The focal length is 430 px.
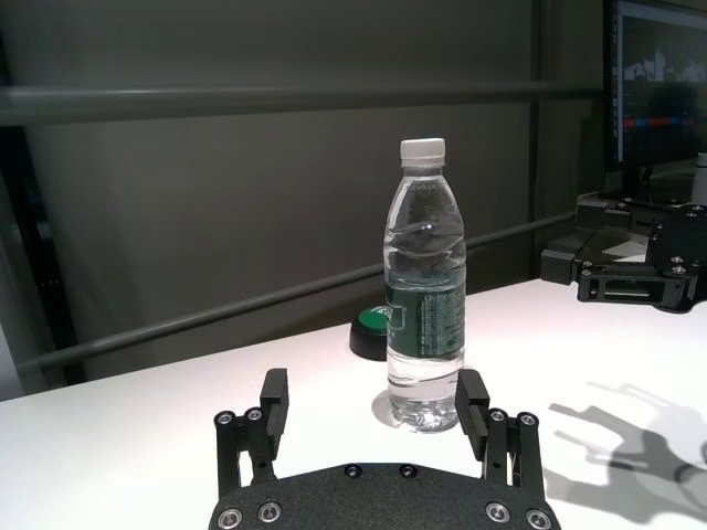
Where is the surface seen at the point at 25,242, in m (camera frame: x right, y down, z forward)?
(-0.577, -0.039, 0.764)

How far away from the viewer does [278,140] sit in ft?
3.093

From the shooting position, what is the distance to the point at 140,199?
82.6 cm

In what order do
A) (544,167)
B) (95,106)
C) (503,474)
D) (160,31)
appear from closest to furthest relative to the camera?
(503,474) < (95,106) < (160,31) < (544,167)

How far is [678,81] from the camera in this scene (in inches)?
40.26

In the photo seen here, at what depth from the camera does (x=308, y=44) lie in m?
0.932

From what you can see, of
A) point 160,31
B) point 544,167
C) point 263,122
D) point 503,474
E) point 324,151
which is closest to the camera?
point 503,474

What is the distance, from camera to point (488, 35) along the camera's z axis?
1190mm

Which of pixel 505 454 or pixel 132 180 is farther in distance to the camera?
pixel 132 180

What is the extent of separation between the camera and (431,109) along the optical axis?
114.3cm

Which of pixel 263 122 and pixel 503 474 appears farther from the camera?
pixel 263 122

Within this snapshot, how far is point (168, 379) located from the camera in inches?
17.96

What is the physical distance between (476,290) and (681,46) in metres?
0.792

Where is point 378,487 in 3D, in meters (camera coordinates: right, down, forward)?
(0.007, 0.053, 0.102)

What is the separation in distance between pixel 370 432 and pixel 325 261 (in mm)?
733

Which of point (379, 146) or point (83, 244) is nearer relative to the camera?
point (83, 244)

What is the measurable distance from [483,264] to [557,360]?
3.150 ft

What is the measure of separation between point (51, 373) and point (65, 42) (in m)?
0.540

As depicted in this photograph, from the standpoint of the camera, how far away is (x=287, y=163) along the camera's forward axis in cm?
96.4

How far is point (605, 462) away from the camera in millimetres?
300

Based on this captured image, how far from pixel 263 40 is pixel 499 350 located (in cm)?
77.0

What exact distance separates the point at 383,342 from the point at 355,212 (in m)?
0.659

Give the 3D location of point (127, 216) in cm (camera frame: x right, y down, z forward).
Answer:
(-42.4, -9.0, 82.1)
